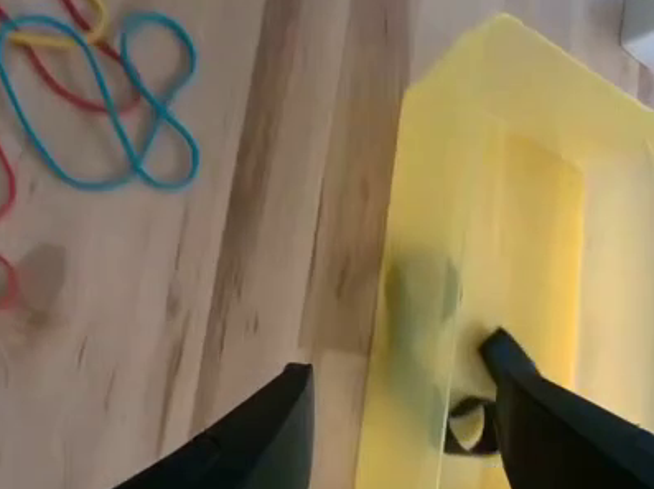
State the distance between the gripper fingertips and the yellow bin located at column 536, row 247. (Unit: inches) Answer in a sentence. The yellow bin located at column 536, row 247 lies roughly 10.4 inches from the fingertips.
